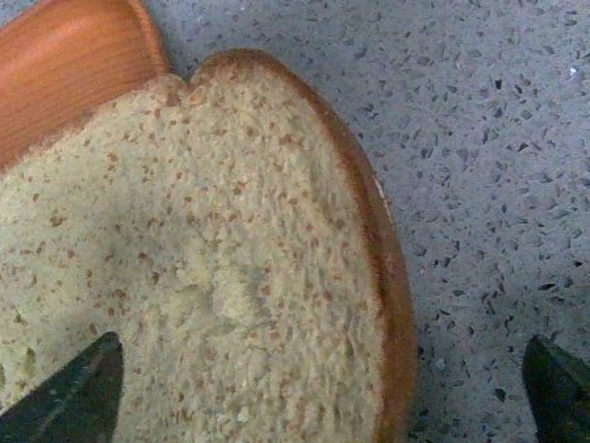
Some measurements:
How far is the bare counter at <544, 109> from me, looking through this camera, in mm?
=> 123 mm.
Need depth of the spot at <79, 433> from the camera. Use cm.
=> Close to 8.0 cm.
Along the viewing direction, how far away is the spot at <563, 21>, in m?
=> Somewhere near 0.127 m.
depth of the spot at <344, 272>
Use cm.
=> The camera is 9.3 cm from the spot at <344, 272>.
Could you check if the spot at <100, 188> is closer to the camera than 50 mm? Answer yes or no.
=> no
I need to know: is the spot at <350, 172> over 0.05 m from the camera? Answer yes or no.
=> yes
